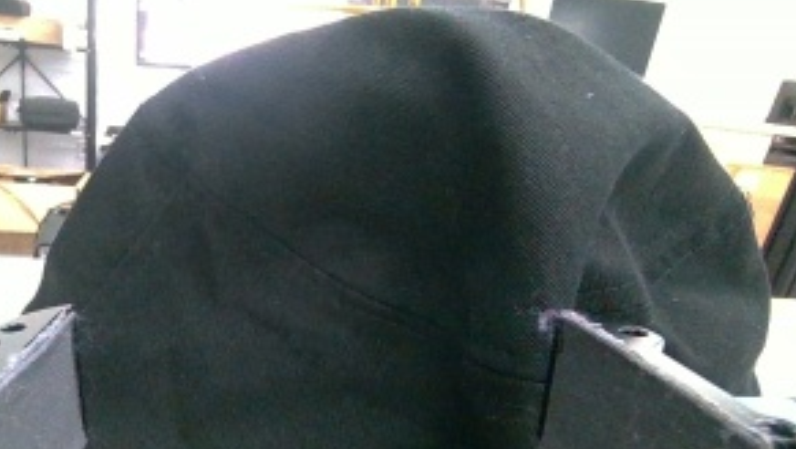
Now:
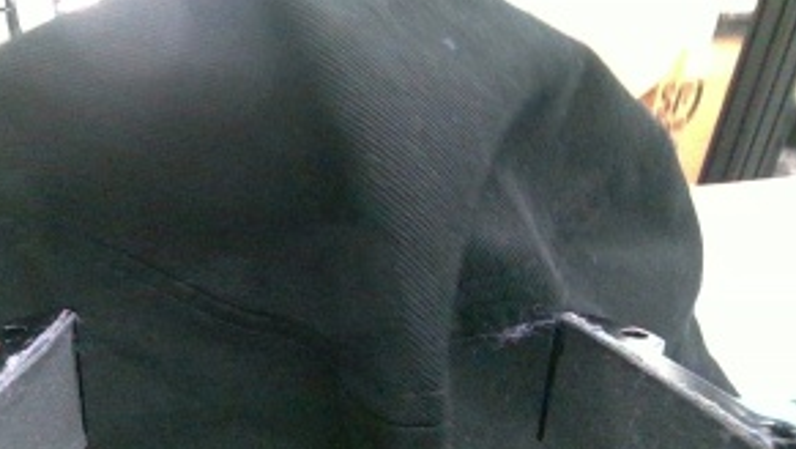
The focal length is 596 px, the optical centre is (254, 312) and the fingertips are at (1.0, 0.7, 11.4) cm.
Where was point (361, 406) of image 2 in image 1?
[485, 367]
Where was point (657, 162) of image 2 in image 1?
[736, 227]
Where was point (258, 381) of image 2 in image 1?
[373, 360]
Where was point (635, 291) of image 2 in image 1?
[709, 332]
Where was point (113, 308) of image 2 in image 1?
[259, 283]
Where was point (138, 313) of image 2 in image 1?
[278, 290]
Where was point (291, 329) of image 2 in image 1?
[408, 319]
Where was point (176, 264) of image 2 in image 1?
[317, 252]
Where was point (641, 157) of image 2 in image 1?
[722, 220]
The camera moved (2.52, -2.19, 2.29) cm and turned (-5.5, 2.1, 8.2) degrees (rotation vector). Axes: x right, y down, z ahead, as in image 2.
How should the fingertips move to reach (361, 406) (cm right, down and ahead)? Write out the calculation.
Match in image 1: (485, 367)
Lens distortion: small
Without the rotation = (485, 367) rotated by (5.5, -2.1, -8.2) degrees = (461, 278)
Parallax in y = 278 − 406 = -128 px
Pixels from centre = 278 − 312 = -34 px
Depth = (focal length × move down − pixels from centre × move ahead) ÷ parallax = (596 × (-2.19) − (-34) × 2.29) ÷ (-128) = (-1305.24 − (-77.86)) ÷ (-128) = -1227.38 ÷ (-128) = 9.6 cm
Right of the camera = (x − centre x) × depth ÷ focal length = (361 − 254) × 9.6 ÷ 596 = 1.7 cm
Down from the camera = (y − centre y) × depth ÷ focal length = (406 − 312) × 9.6 ÷ 596 = 1.5 cm
From the fingertips = (right, down, depth) − fingertips = (1.7, 1.5, 9.6) − (1.0, 0.7, 11.4) = (0.7, 0.8, -1.8) cm
Between the fingers? yes
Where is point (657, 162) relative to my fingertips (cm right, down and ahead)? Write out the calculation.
Match in image 1: (736, 227)
Lens distortion: small
Without the rotation = (736, 227) rotated by (5.5, -2.1, -8.2) degrees = (691, 104)
Parallax in y = 104 − 162 = -58 px
Pixels from centre = 104 − 312 = -208 px
Depth = (focal length × move down − pixels from centre × move ahead) ÷ parallax = (596 × (-2.19) − (-208) × 2.29) ÷ (-58) = (-1305.24 − (-476.32)) ÷ (-58) = -828.92 ÷ (-58) = 14.3 cm
Right of the camera ≈ 9.8 cm
Down from the camera ≈ -3.6 cm
From the fingertips = (right, down, depth) − fingertips = (9.8, -3.6, 14.3) − (1.0, 0.7, 11.4) = (8.8, -4.3, 2.9) cm
Between the fingers? no
